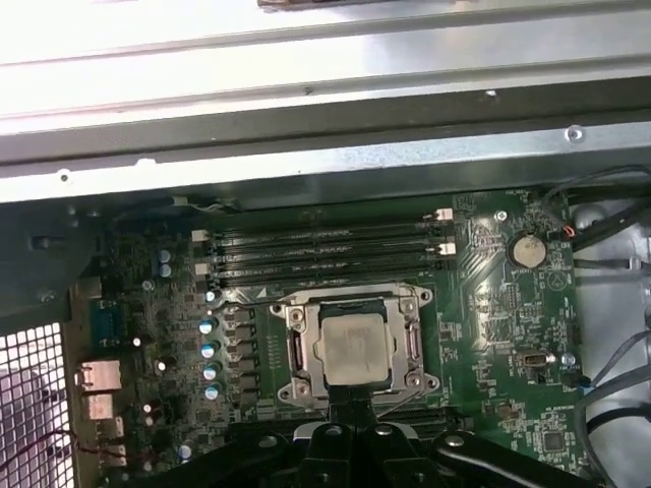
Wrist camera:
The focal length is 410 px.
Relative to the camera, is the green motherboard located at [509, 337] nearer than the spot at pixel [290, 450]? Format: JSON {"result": false}
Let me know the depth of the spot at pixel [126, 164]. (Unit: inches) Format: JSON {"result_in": 4.3}
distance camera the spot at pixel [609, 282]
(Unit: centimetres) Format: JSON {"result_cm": 26.8}
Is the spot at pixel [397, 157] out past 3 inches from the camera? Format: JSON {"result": true}
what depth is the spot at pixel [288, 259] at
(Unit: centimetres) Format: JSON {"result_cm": 25.6}
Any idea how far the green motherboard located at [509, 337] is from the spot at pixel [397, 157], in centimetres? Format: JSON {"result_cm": 19.5}
